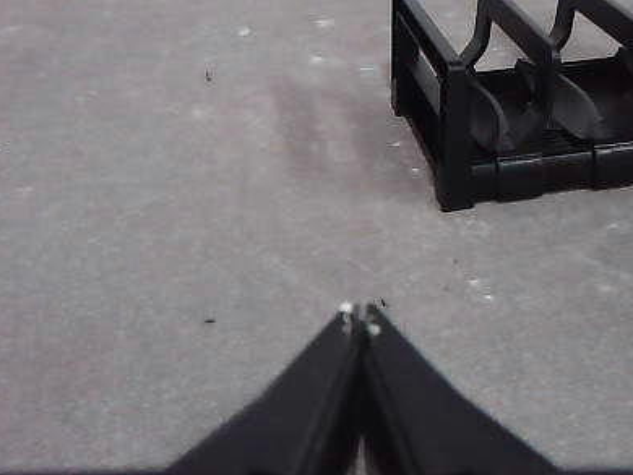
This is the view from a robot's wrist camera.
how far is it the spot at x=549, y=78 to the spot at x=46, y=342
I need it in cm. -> 24.9
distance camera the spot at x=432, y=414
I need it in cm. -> 9.1
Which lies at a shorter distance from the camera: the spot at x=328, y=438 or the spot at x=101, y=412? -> spot at x=328, y=438
